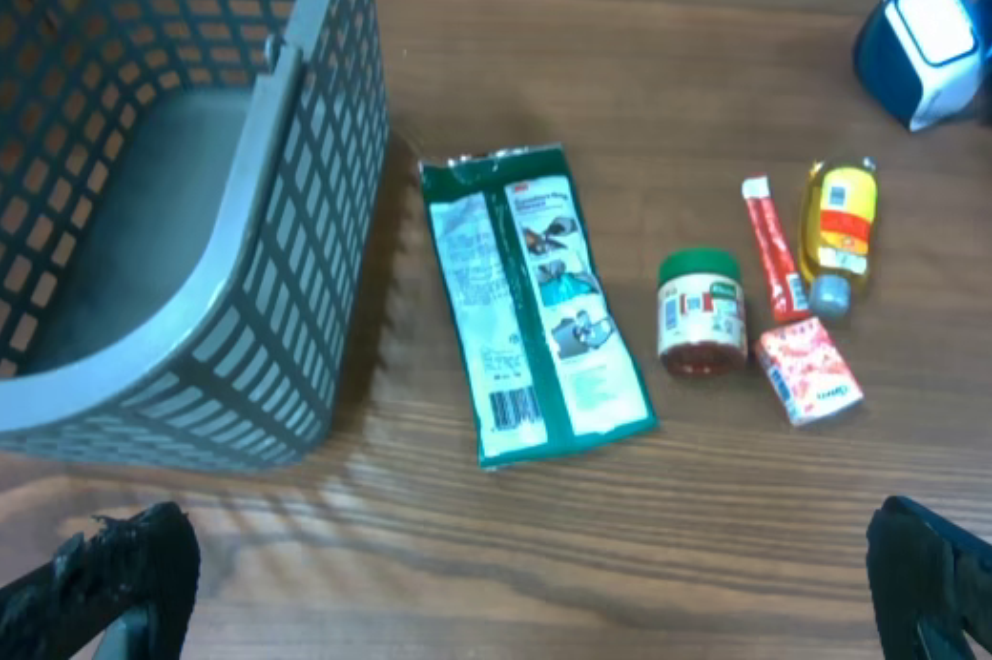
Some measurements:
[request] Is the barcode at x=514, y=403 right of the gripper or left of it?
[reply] left
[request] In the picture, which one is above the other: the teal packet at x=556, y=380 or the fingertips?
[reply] the teal packet at x=556, y=380
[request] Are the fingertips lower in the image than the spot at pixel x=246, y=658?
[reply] no
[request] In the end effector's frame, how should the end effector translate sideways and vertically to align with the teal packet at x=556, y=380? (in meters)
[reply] right 0.007, down 0.185
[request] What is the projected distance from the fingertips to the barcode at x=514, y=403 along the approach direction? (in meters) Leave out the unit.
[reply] 0.327
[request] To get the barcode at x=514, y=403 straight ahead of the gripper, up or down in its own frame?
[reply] down
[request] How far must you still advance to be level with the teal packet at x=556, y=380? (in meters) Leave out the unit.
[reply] 0.342
